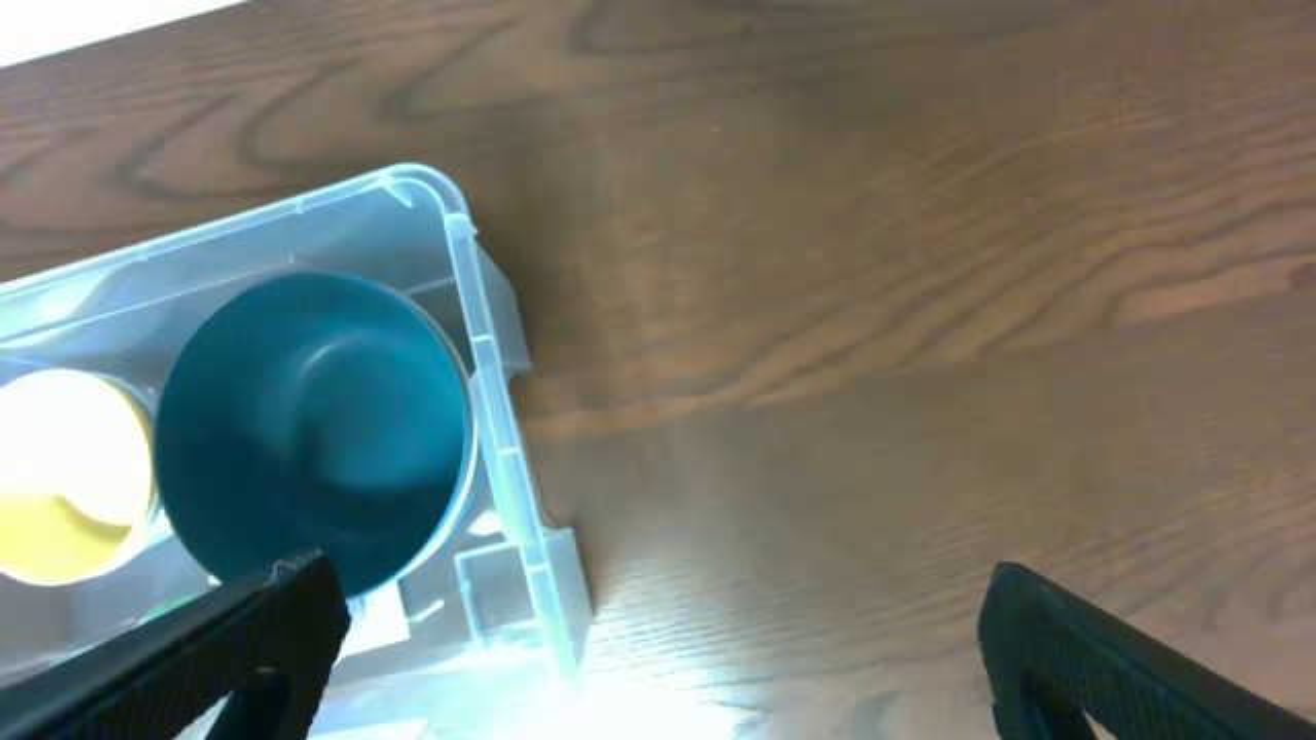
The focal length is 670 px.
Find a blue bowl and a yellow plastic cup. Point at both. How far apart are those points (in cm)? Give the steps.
Blue bowl: at (317, 428), depth ≈ 39.7 cm
Yellow plastic cup: at (75, 422), depth ≈ 38.1 cm
Gap across the image ≈ 13.3 cm
Depth gap = 39.7 − 38.1 = 1.6 cm
Straight-line distance = √(gap across the image² + depth gap²) = √(13.3² + 1.6²) = 13.4 cm
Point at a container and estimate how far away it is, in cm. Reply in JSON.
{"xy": [463, 650], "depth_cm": 41.2}
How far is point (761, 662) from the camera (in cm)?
39.6
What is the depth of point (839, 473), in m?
0.401
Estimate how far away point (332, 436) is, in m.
0.397
